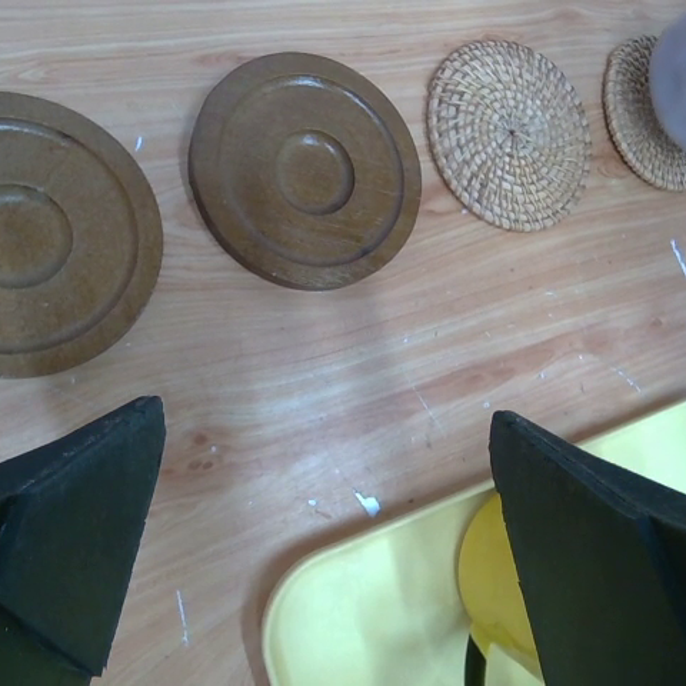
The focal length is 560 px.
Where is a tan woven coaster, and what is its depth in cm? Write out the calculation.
Pixel: (508, 127)
Opposite edges: (508, 42), (508, 229)
Span in the image = 229 - 42 = 187 px
Actual span: about 10.6 cm
Depth = focal length * actual span / span in the image = 560 * 10.6 / 187 = 31.7 cm
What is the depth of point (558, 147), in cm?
31.1
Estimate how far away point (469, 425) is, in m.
0.28
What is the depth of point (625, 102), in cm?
33.1
